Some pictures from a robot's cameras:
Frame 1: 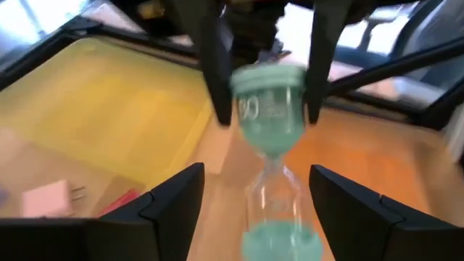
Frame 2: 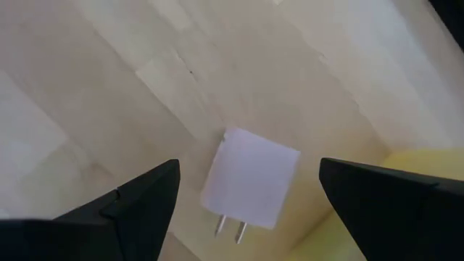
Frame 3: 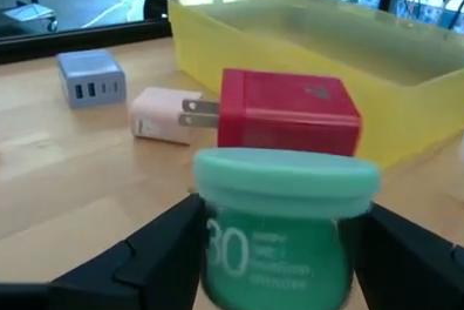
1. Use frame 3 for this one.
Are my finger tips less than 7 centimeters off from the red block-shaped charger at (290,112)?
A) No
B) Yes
B
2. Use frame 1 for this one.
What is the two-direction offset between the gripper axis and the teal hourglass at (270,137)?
0.8 centimeters right / 1.2 centimeters up
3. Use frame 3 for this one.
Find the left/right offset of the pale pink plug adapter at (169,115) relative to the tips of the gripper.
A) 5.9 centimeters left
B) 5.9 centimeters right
A
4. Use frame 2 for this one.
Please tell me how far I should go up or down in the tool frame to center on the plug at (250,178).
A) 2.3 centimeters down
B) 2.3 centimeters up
A
